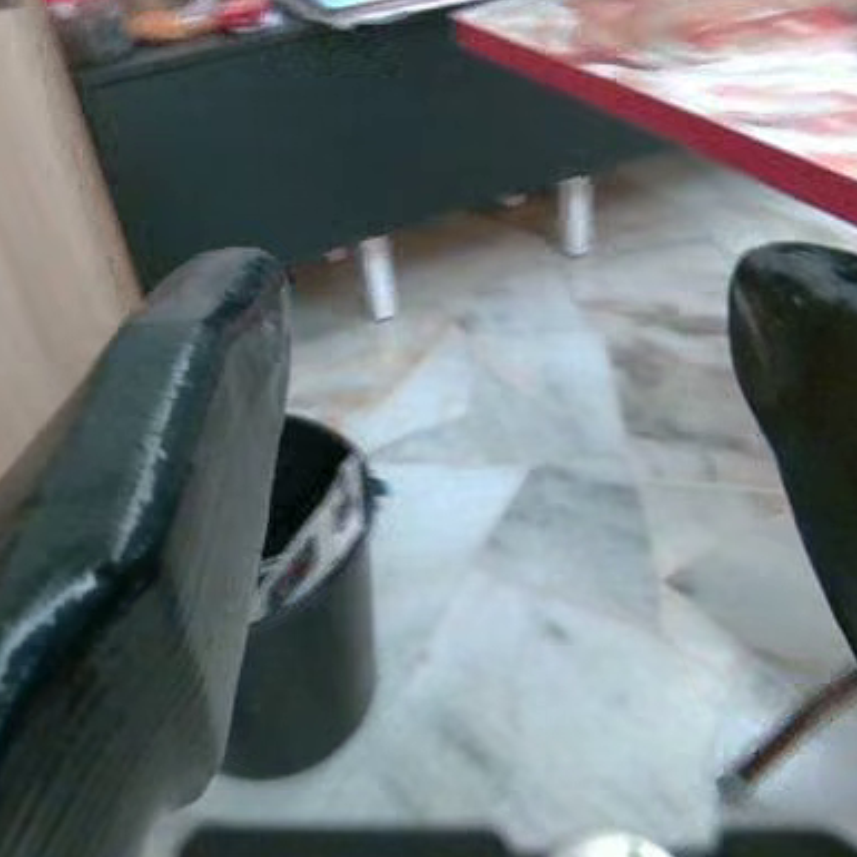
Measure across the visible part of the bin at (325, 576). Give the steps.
Actual span ≈ 33.2 cm
Edges: (291, 773), (349, 440)
Apparent span = √((349 - 291)² + (773 - 440)²) = 338 px
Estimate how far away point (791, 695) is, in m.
0.895
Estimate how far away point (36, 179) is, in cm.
97.2
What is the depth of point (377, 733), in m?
0.922
